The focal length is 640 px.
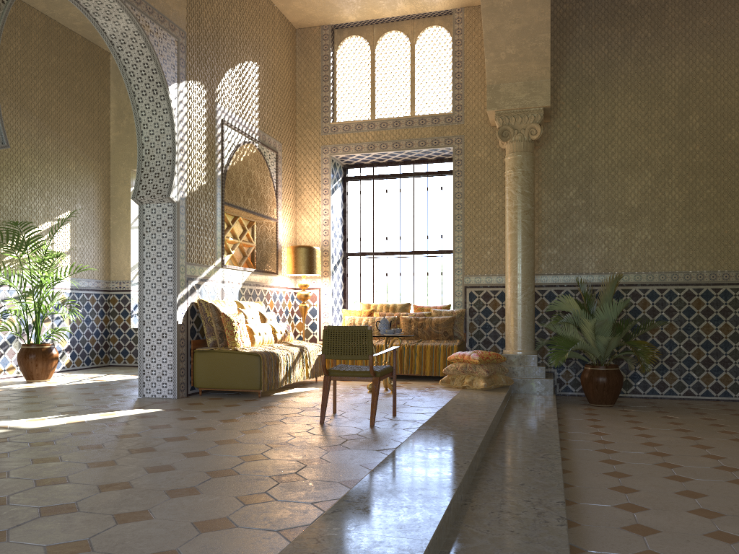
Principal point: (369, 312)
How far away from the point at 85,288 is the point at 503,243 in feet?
32.5

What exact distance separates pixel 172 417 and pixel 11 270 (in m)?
7.30

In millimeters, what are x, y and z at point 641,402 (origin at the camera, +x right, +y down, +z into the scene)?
(5263, 1734, 12378)

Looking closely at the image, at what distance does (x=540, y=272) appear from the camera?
13.4m

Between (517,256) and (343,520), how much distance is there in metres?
9.33

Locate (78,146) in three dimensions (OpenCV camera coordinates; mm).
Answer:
(-6909, -3955, 15162)

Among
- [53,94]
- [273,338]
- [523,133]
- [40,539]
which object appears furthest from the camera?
[53,94]

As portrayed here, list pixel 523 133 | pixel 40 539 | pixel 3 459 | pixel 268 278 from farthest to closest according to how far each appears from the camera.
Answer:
pixel 268 278, pixel 523 133, pixel 3 459, pixel 40 539

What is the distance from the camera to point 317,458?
5.97 meters

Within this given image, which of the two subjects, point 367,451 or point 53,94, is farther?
point 53,94

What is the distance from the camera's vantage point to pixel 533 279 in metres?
12.7

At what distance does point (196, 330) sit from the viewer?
10.7m

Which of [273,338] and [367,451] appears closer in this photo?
[367,451]

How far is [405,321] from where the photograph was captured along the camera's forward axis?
1344 centimetres

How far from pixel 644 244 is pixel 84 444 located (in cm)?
1090

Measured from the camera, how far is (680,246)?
41.6 feet

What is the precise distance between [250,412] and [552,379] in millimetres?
6100

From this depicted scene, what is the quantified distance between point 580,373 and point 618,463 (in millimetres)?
6067

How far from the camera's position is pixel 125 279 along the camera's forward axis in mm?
16129

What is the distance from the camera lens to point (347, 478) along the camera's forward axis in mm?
5253

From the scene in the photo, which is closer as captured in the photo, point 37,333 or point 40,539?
point 40,539

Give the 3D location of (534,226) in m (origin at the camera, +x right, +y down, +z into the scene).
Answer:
(3.30, -1.72, 12.78)

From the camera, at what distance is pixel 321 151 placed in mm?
14715
